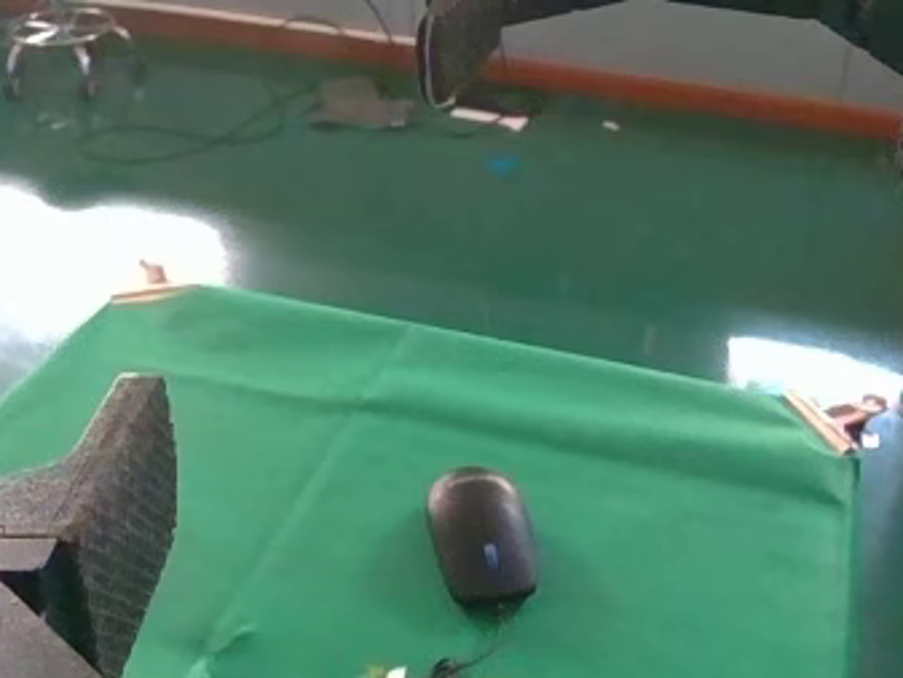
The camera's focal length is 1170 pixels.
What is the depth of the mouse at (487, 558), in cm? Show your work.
Actual size ≈ 8.7 cm
Edges: (463, 470), (502, 609)
Size in the image = √((502 - 463)² + (609 - 470)²) = 144 px
Depth = focal length × actual size / size in the image = 1170 × 8.7 / 144 = 70.7 cm
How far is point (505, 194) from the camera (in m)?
2.701
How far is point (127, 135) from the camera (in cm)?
289.2
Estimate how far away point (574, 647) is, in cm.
63.9
